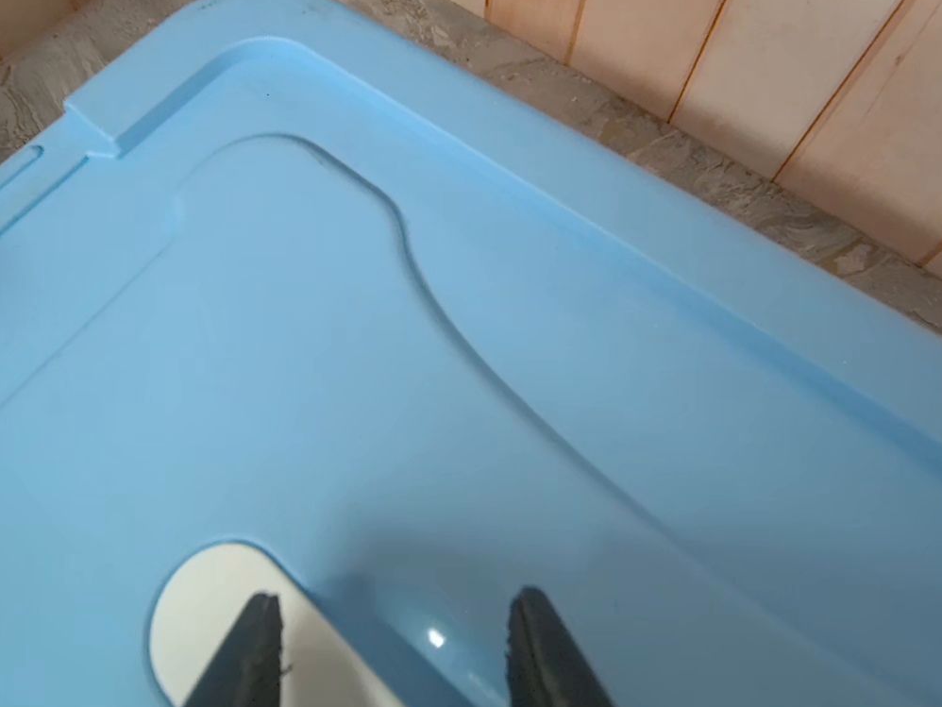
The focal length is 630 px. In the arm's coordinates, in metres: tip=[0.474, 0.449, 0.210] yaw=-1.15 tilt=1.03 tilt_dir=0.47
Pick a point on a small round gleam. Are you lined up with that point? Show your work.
Small round gleam: pixel (435, 636)
Spot straight below the gripper: (392, 630)
Gap right in the image ≈ 0.007 m
Gap up in the image ≈ -0.001 m
Image right, in the arm's axes = (cos(yaw), sin(yaw)) = (cos(-1.15), sin(-1.15)) = (0.408, -0.913)
Image up, in the arm's axes = (-sin(yaw), cos(yaw)) = (0.913, 0.408)
Move = gap right × image right + gap up × image up = 0.007 × (0.408, -0.913) + (-0.001) × (0.913, 0.408) = (0.002, -0.007) m
Goal = tip + move = (0.474, 0.449) + (0.002, -0.007) = (0.476, 0.442) m
Distance to move = √(0.002² + (-0.007)²) = 0.007 m
Lined up (within 0.02 m)? 0.007 < 0.02, so yes
